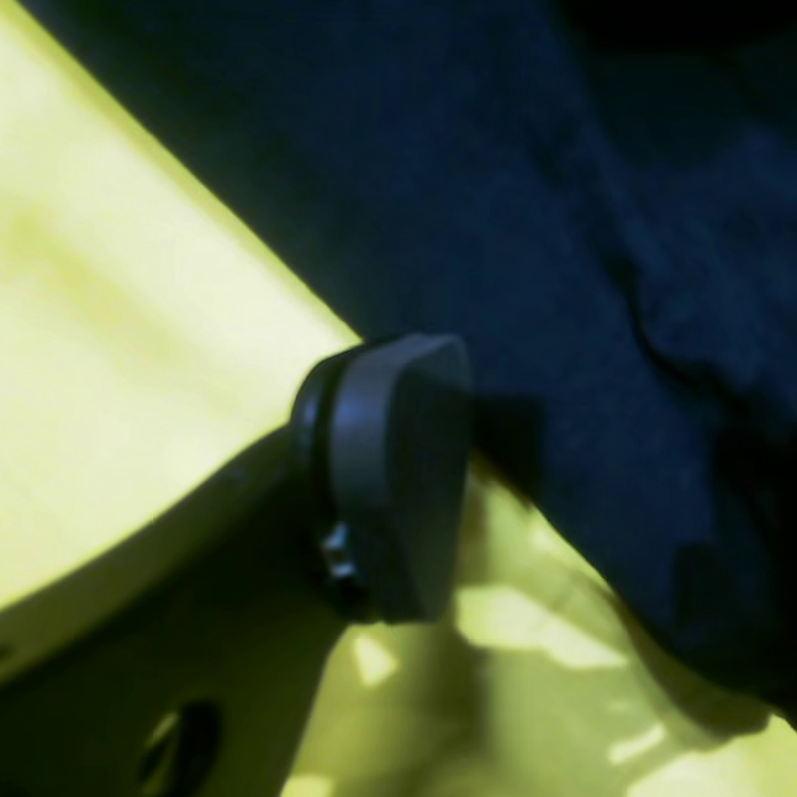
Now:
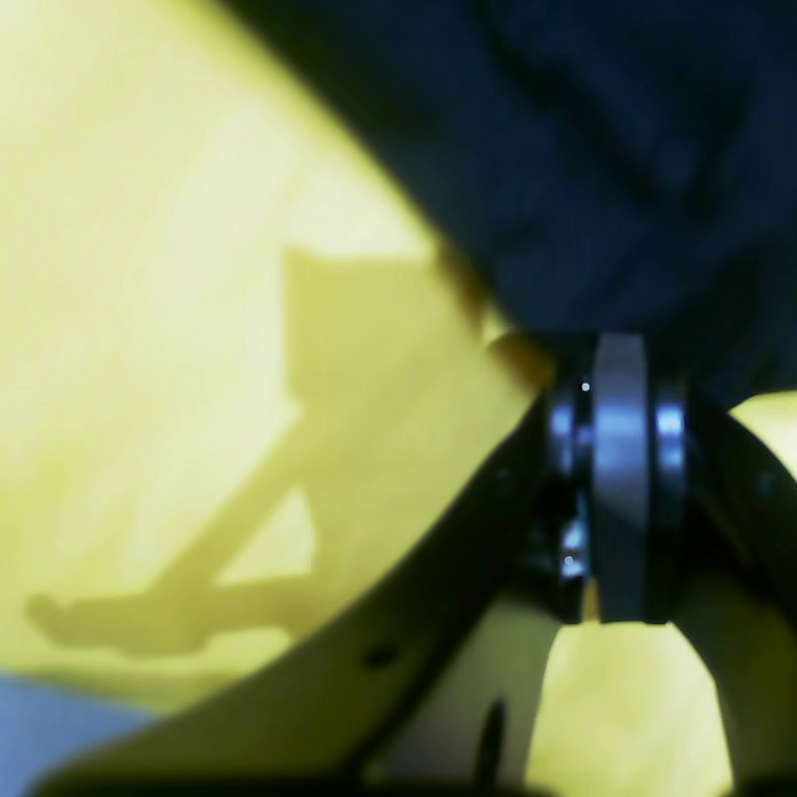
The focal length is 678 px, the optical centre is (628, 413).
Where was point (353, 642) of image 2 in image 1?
on the gripper
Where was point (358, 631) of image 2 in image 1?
on the gripper
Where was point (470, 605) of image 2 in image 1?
on the gripper
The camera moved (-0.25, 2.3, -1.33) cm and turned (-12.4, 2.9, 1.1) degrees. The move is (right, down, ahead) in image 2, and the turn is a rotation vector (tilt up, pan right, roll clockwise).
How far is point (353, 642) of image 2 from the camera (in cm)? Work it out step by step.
Match in image 1: it moves with the camera, so can't triangulate
Depth by eye ≈ 6.1 cm
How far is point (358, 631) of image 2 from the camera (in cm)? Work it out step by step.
Match in image 1: it moves with the camera, so can't triangulate
Depth by eye ≈ 6.2 cm
